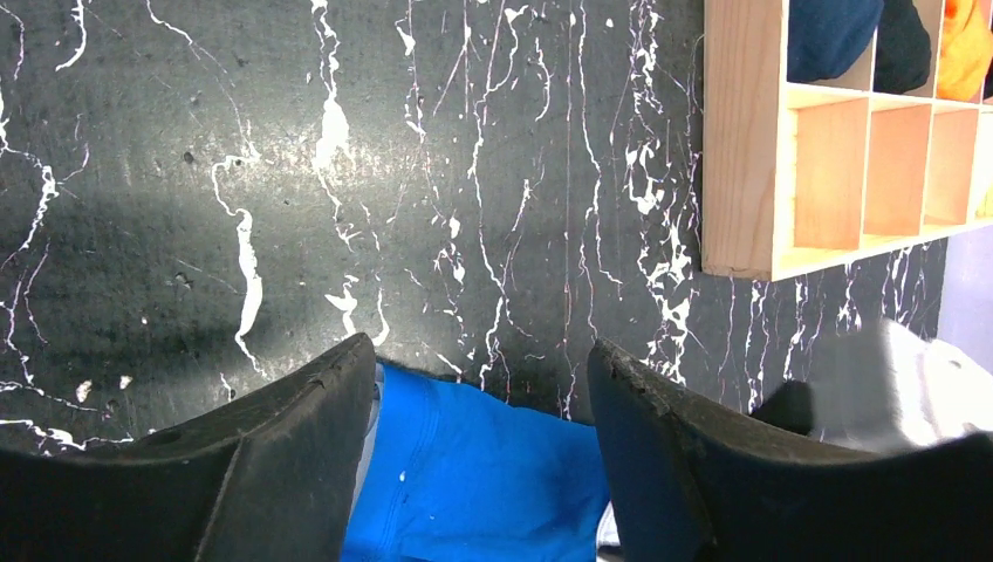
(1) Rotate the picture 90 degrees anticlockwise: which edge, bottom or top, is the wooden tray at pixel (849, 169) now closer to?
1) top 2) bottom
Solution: 1
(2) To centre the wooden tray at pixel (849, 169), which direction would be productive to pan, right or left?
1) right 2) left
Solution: 1
